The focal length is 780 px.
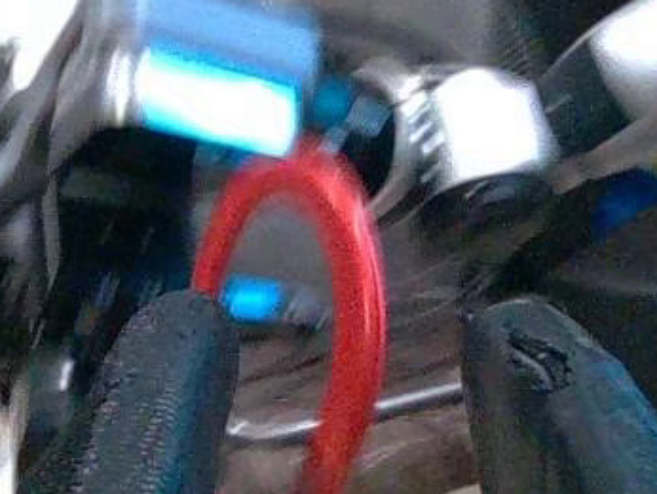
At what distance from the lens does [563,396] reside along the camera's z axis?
0.073 metres

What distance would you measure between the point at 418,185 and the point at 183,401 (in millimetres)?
269

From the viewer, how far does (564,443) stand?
6.8cm

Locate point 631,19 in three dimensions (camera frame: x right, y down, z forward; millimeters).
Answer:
(132, -99, 348)

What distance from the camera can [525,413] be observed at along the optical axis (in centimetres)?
7.6

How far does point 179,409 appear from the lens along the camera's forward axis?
67mm

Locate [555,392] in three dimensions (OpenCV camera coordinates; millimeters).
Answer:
(21, 14, 74)

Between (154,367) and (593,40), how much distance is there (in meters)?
0.330

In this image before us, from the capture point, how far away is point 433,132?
328mm

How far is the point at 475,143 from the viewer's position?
0.332 m

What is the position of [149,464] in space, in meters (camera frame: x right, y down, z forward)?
(-0.015, 0.018, 0.061)

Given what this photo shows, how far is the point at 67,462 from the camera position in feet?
0.205

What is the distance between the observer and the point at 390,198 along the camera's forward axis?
329 millimetres

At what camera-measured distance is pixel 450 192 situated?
13.06 inches
